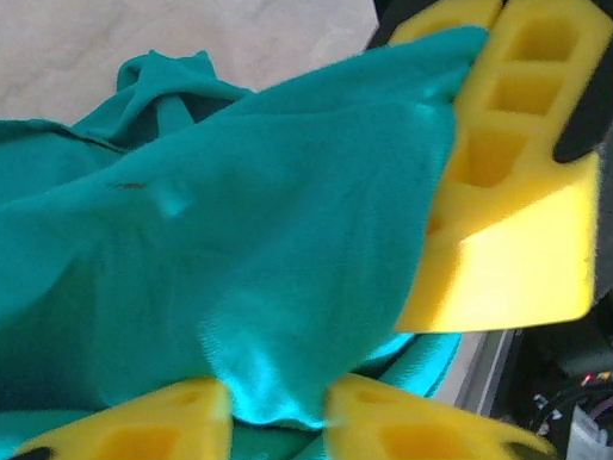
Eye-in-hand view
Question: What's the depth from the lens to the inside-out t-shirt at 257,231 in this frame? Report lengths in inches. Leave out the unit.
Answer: 3.5

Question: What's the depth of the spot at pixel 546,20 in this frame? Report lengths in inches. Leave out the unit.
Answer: 3.2

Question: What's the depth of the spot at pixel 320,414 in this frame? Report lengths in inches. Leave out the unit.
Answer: 3.6

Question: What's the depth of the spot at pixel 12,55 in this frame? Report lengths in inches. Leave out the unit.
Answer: 11.3

